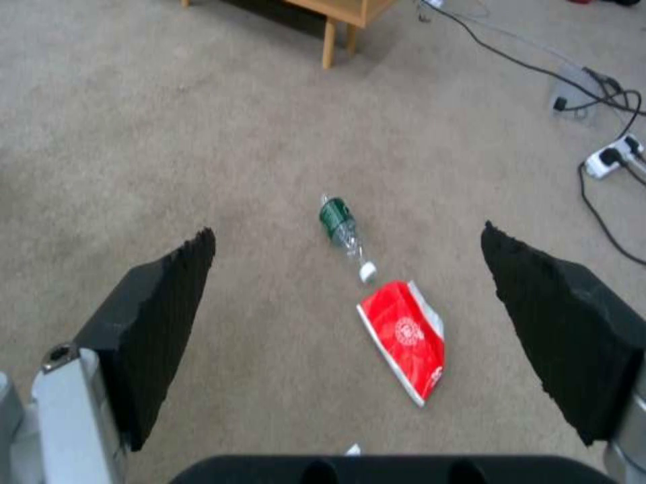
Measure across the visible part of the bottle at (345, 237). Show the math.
Physical span ~ 5.4 cm
Edge pixels: (334, 244), (357, 232)
Apparent span = sqrt((357 - 334)**2 + (244 - 232)**2) = 26 px
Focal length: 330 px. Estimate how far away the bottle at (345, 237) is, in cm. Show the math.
Distance from the camera = focal length * physical span / apparent span = 330 * 5.4 / 26 = 68.5 cm
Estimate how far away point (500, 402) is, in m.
0.54
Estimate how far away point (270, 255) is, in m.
0.67
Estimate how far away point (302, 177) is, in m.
0.82
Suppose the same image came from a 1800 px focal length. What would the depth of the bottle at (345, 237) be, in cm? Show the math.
Distance from the camera = focal length * physical span / apparent span = 1800 * 5.4 / 26 = 373.8 cm
